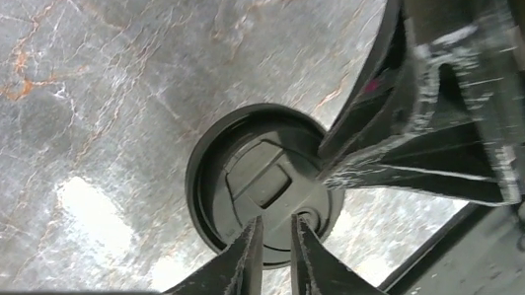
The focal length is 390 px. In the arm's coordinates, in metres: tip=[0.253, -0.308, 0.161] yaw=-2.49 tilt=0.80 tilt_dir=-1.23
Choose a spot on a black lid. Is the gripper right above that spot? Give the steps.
Black lid: at (253, 167)
Spot straight below the gripper: (252, 207)
Error right in the image ~ 0.000 m
Error up in the image ~ 0.019 m
Image right, in the arm's axes = (cos(yaw), sin(yaw)) = (cos(-2.49), sin(-2.49)) = (-0.795, -0.606)
Image up, in the arm's axes = (-sin(yaw), cos(yaw)) = (0.606, -0.795)
Move = error right * image right + error up * image up = 0.000 * (-0.795, -0.606) + 0.019 * (0.606, -0.795) = (0.012, -0.015) m
Goal = tip + move = (0.253, -0.308) + (0.012, -0.015) = (0.265, -0.323) m
Distance to move = sqrt(0.012**2 + (-0.015)**2) = 0.019 m
Lined up (within 0.02 m)? 0.019 < 0.02, so yes
